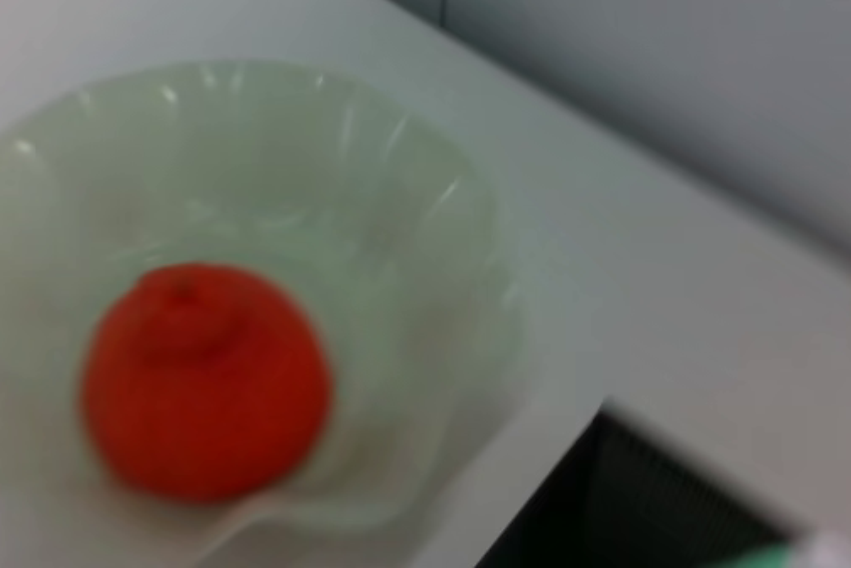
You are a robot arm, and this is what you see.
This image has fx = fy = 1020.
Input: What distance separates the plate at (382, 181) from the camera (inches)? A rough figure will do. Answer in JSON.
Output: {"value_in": 17}
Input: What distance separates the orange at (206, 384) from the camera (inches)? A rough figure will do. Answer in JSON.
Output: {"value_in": 13}
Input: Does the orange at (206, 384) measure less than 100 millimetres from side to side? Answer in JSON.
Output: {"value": true}
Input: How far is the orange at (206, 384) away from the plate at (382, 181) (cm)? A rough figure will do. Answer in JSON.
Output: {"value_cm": 12}
